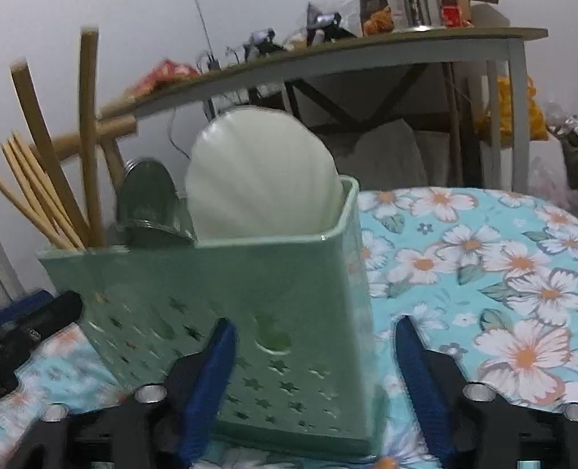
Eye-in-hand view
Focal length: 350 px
Point (x=561, y=64) is how far from the camera in cm? Digits only.
119.2
Point (x=37, y=366) is how far from the camera in cm? Digits only.
28.9
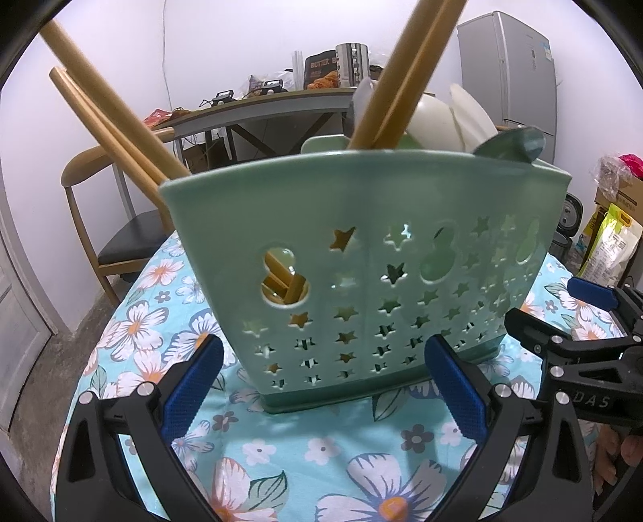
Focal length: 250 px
Point (x=460, y=260) is how far from the camera in cm? Digits only.
9.2
Point (x=290, y=430) is how far from the camera in cm? Digits only.
12.4
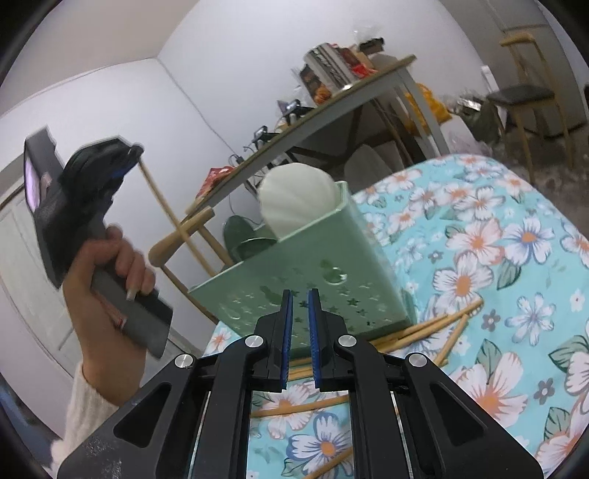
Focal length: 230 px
Point (x=294, y=87) is how far from the camera in cm? Digits only.
164.1
Point (x=360, y=67) is how far from the camera in cm? Digits only.
81.6
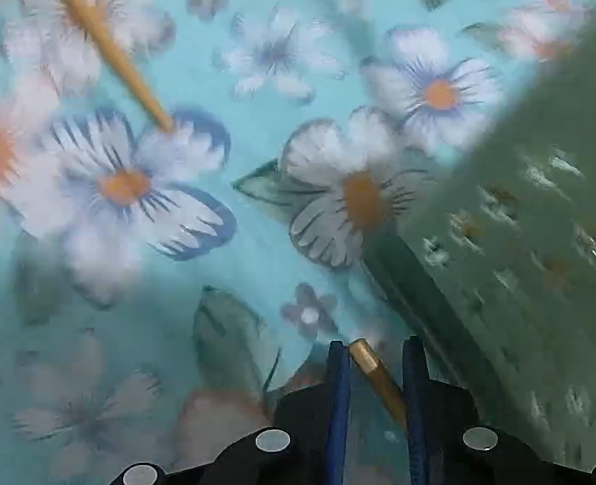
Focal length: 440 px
Point (x=567, y=177) is how far from the camera in cm? Digits only.
6.2
Point (x=171, y=430) is how far from the camera in cm? Digits only.
9.9
